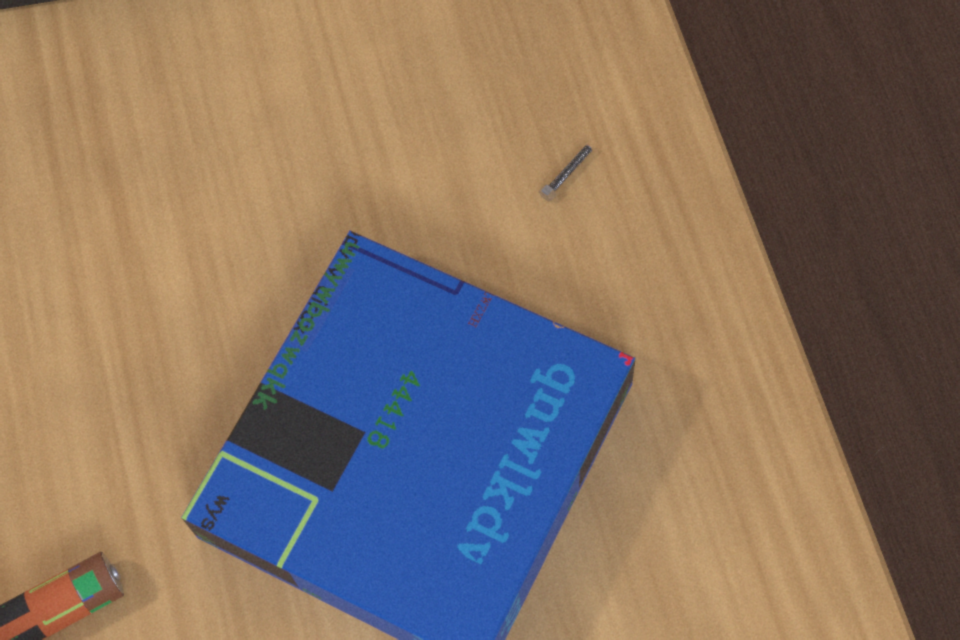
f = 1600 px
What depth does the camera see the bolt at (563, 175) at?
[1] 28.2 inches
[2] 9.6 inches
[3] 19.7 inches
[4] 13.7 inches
[3] 19.7 inches
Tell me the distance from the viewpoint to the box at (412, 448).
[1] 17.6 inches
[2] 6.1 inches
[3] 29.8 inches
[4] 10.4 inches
[1] 17.6 inches
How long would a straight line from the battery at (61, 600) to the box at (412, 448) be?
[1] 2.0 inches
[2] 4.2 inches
[2] 4.2 inches
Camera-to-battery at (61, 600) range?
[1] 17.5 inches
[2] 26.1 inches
[1] 17.5 inches
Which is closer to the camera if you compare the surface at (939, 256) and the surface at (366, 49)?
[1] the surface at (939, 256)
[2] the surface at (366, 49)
[2] the surface at (366, 49)
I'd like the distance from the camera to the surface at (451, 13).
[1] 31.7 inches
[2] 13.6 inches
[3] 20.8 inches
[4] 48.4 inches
[3] 20.8 inches
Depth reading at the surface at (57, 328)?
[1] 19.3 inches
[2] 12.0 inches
[1] 19.3 inches
